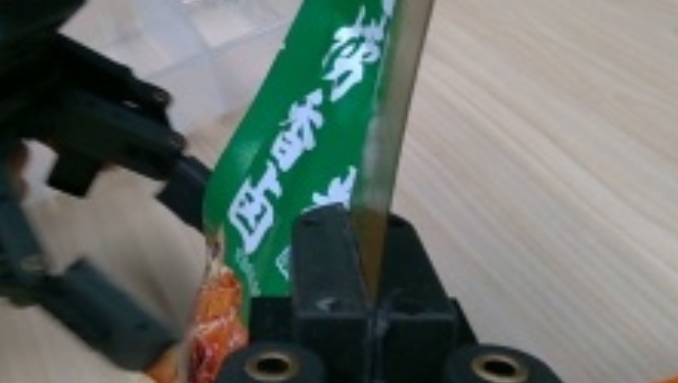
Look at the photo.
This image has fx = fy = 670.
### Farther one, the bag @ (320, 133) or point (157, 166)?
point (157, 166)

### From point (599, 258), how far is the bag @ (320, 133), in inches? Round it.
~8 inches

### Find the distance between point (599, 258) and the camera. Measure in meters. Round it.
~0.29 meters

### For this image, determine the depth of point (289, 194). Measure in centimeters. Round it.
~16 centimeters

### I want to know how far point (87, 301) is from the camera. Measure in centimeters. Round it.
~19 centimeters

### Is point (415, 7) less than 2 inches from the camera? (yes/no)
no

